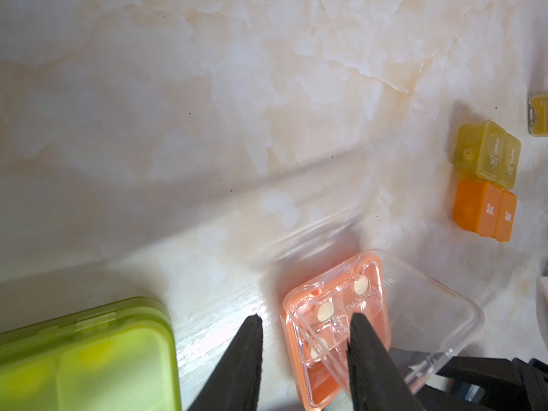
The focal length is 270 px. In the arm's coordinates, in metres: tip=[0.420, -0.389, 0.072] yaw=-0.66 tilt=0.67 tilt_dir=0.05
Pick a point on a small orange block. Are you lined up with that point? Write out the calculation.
Small orange block: at (477, 204)
Spot straight below the gripper: (245, 279)
Error right in the picture: about 0.193 m
Error up in the picture: about 0.025 m
Picture right, in the arm's axes = (cos(yaw), sin(yaw)) = (cos(-0.66), sin(-0.66)) = (0.790, -0.613)
Picture up, in the arm's axes = (-sin(yaw), cos(yaw)) = (0.613, 0.790)
Move = error right * picture right + error up * picture up = 0.193 * (0.790, -0.613) + 0.025 * (0.613, 0.790) = (0.168, -0.099) m
Goal = tip + move = (0.420, -0.389) + (0.168, -0.099) = (0.588, -0.488) m
Distance to move = sqrt(0.168^2 + (-0.099)^2) = 0.195 m
Lined up (within 0.02 m)? 0.195 >= 0.02, so no
